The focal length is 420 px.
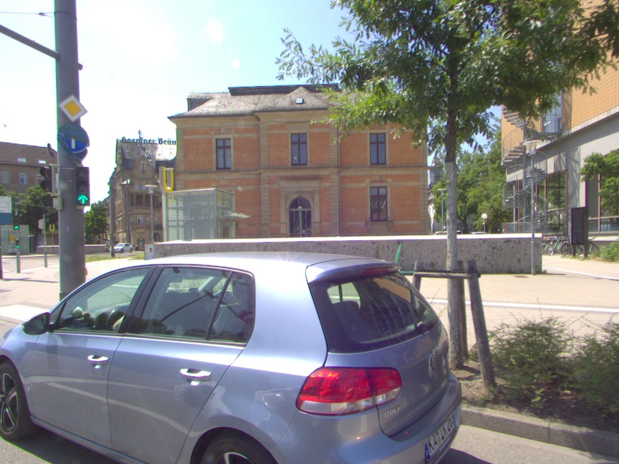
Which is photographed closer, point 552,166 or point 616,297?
point 616,297

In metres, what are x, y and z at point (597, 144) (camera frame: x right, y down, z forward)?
(16.93, -4.94, 24.34)

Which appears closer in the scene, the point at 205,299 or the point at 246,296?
the point at 246,296

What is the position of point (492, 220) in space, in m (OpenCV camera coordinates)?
(16.96, -1.02, 38.33)

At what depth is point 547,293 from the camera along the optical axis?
967 centimetres

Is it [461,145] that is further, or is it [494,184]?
[494,184]

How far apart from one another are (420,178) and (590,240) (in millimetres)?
12264

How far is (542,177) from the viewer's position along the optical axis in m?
28.5

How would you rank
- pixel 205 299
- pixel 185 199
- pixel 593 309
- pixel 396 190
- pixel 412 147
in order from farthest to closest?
pixel 396 190, pixel 185 199, pixel 593 309, pixel 412 147, pixel 205 299

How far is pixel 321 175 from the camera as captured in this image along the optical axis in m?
32.5

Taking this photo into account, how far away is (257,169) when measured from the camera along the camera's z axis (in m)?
33.6

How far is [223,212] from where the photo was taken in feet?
83.4

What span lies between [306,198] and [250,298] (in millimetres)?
29422

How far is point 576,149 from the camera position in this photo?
26.5 metres

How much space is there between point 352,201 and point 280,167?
6.22 m

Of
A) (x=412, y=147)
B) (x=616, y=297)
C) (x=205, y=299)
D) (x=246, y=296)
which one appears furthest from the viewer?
(x=616, y=297)

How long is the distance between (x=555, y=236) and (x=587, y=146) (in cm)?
614

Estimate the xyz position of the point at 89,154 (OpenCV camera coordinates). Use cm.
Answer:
(-479, -162, 924)

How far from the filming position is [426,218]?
3245cm

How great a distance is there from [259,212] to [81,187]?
80.9 ft

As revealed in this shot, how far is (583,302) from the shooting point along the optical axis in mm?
8376

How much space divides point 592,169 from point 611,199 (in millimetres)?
1654

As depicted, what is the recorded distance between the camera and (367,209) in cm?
3292
